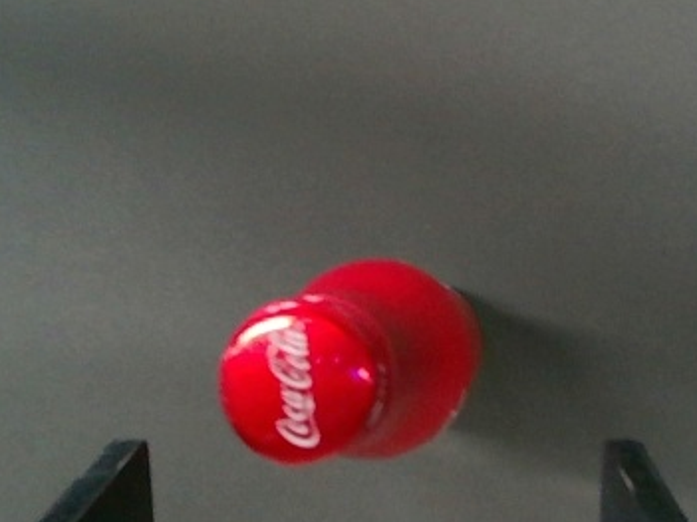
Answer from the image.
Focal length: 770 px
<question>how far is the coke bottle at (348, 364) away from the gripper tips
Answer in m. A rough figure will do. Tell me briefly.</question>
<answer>The gap from the gripper tips to the coke bottle at (348, 364) is around 0.04 m.</answer>
